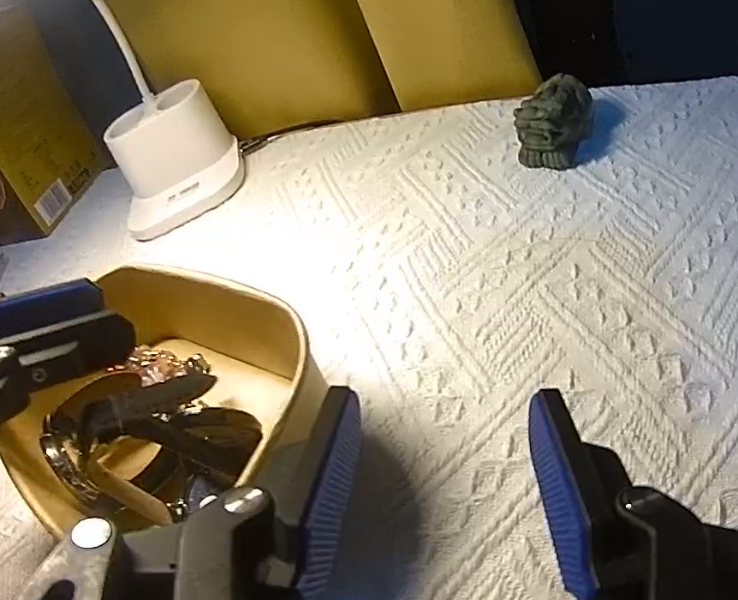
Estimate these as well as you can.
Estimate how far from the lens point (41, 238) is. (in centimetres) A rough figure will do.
Around 46 cm.
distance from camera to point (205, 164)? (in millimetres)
394 mm from the camera.
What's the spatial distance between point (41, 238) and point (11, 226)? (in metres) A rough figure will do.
That's roughly 0.05 m.
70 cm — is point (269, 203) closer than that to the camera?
yes
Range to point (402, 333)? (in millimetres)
It's about 228 mm away.
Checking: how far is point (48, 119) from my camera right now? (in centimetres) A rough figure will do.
I'd estimate 45 cm.
